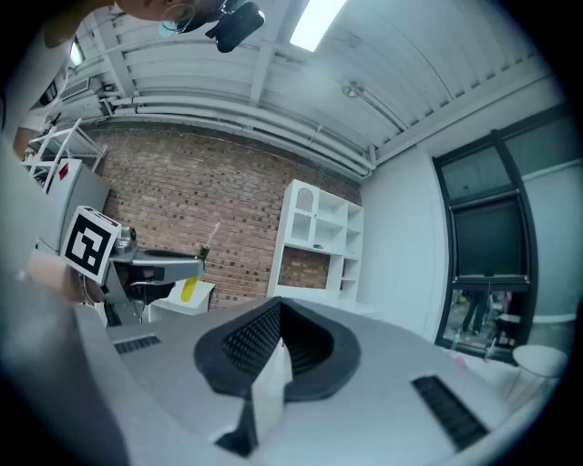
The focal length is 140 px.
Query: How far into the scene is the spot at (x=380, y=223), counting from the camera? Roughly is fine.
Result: 155 cm
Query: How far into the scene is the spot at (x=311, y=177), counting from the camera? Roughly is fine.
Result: 170 cm
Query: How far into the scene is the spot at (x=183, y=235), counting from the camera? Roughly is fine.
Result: 113 cm
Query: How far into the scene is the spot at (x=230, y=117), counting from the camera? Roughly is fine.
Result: 117 cm
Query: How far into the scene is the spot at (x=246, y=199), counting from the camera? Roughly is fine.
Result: 139 cm
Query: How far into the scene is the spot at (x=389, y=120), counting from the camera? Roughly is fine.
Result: 116 cm
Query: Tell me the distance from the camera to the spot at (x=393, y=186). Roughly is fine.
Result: 145 cm
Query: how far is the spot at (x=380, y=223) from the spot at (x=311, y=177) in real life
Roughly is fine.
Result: 108 cm
